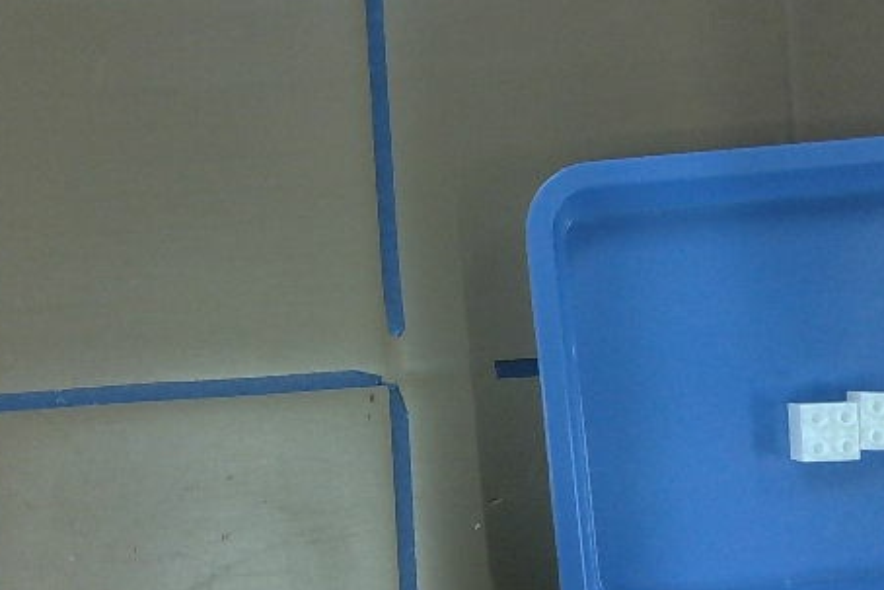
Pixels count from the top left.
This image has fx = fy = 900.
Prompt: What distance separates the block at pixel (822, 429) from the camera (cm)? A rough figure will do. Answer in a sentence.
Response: Relative to the camera, the block at pixel (822, 429) sits at a depth of 49 cm.

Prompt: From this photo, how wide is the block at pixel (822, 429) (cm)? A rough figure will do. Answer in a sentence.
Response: A grasp on the block at pixel (822, 429) requires a jaw opening of about 4 cm.

